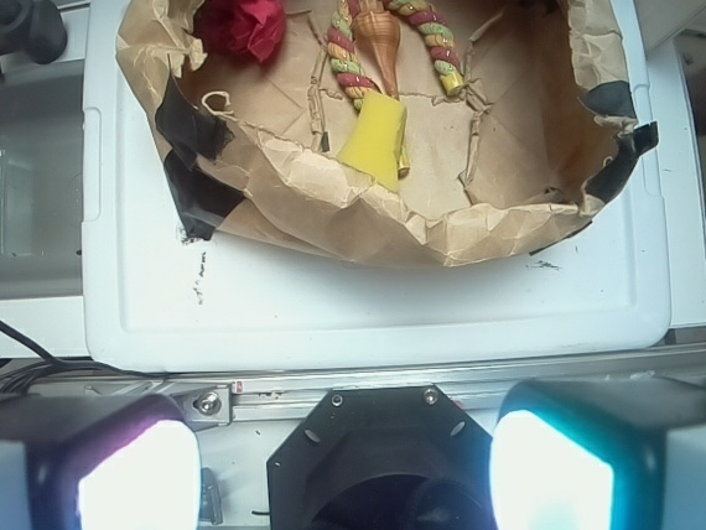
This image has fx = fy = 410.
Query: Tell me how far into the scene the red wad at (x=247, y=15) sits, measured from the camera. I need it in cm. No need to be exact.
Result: 24
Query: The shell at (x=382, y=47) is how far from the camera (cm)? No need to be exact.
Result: 27
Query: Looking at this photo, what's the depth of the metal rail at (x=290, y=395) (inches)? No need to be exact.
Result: 11
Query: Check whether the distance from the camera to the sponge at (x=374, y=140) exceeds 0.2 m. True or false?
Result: true
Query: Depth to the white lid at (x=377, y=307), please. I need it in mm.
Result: 275
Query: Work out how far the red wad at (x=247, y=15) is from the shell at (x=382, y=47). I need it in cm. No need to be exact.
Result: 9
